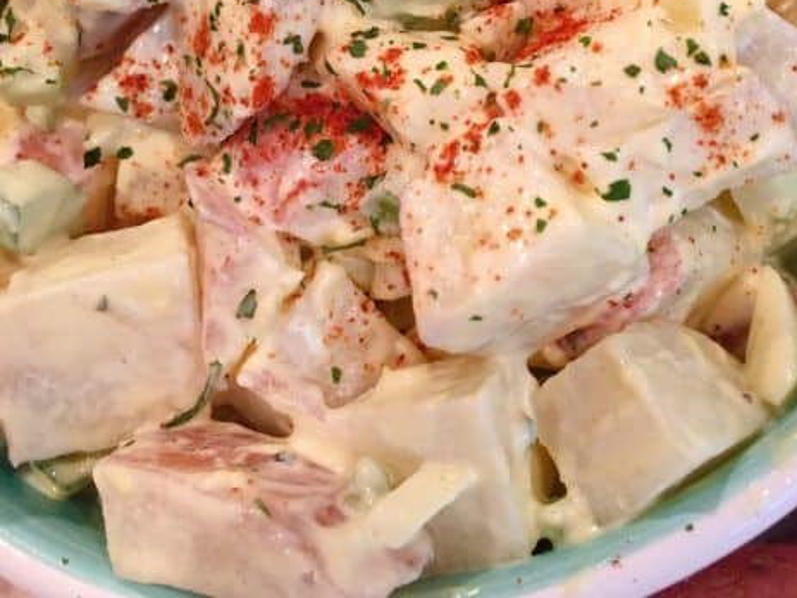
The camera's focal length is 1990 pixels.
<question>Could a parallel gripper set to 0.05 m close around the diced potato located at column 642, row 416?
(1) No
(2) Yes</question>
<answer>(2) Yes</answer>
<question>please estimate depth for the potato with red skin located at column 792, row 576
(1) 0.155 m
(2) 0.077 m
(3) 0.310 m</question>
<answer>(3) 0.310 m</answer>
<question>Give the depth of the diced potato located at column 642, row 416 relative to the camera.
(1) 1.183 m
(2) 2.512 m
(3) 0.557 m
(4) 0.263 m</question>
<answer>(4) 0.263 m</answer>
